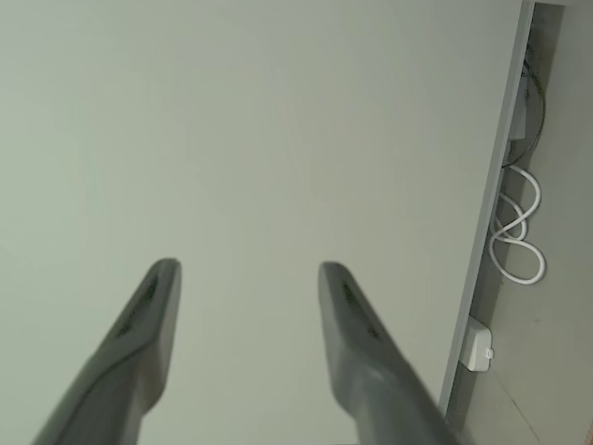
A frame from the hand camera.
(1) Let me know whether the point at [261, 119] is farther from the camera than 20 in. (Y/N)
Solution: Y.
(2) Let me know whether the point at [381, 220] is farther from the camera than 80 in. (Y/N)
Solution: N.
(3) Let me know whether the point at [6, 141] is farther from the camera than 10 in. (Y/N)
Solution: Y.
